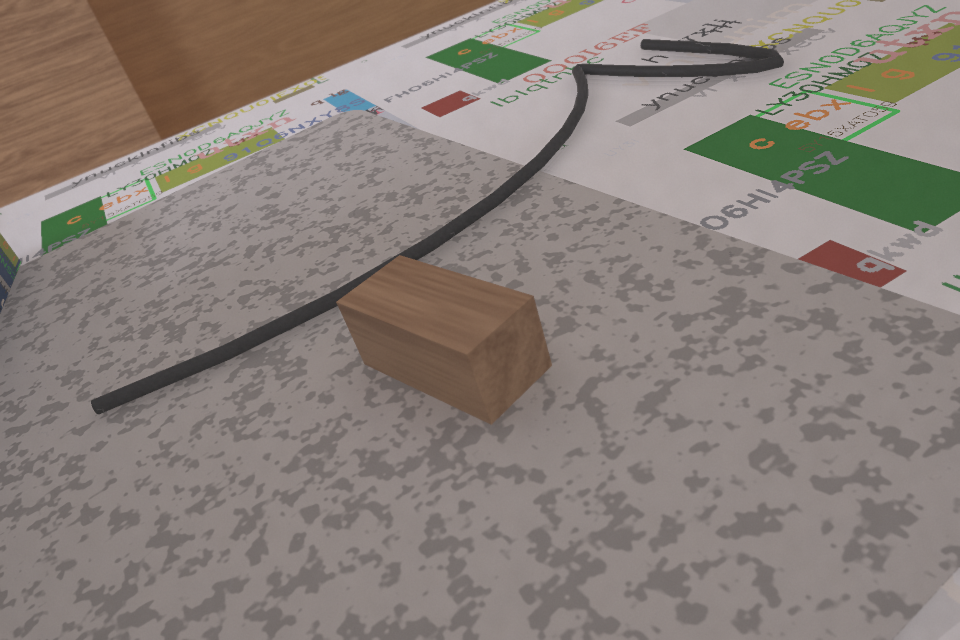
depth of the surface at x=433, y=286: 20 centimetres
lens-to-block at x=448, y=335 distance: 18 centimetres
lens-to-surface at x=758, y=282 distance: 21 centimetres
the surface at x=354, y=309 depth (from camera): 20 centimetres
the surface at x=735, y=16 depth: 38 centimetres
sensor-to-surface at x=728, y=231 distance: 23 centimetres
